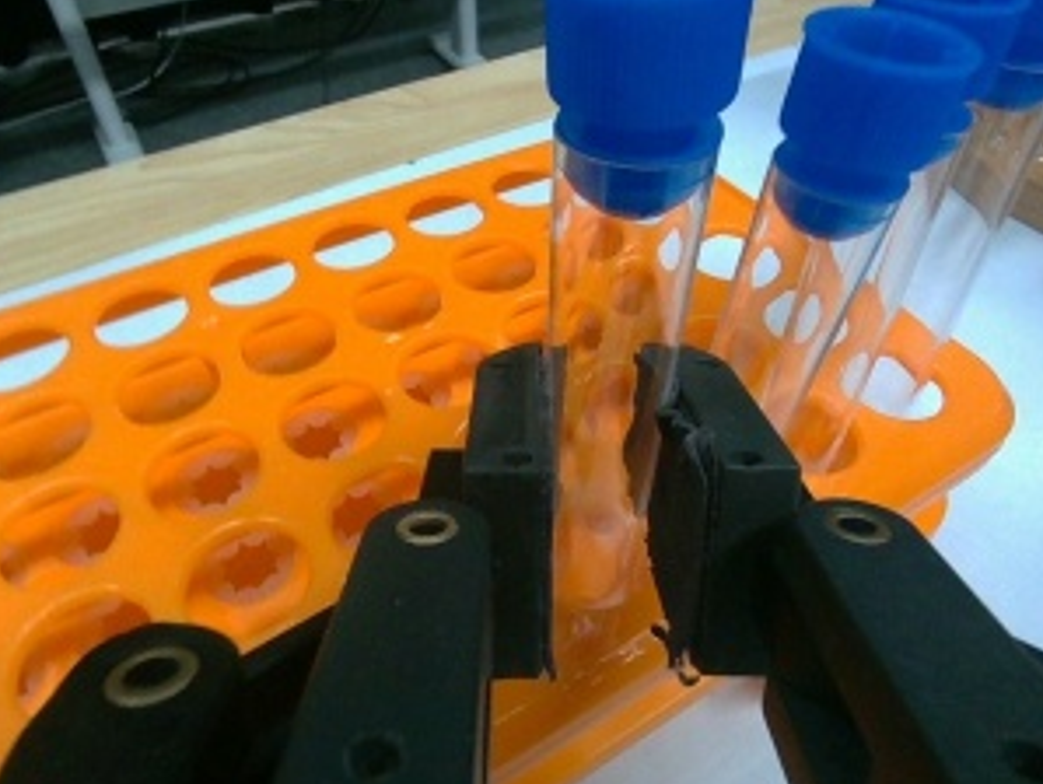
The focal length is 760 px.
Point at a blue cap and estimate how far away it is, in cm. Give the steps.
Location: (883, 71)
Opposite edges: (784, 103), (943, 146)
Span in pixels = √((943 − 784)² + (146 − 103)²) = 165 px
True span ≈ 1.6 cm
Distance = focal length × true span ÷ span in pixels = 760 × 1.6 ÷ 165 = 7.4 cm
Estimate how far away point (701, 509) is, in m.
0.074
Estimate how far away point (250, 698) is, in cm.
6.5
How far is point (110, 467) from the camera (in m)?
0.124
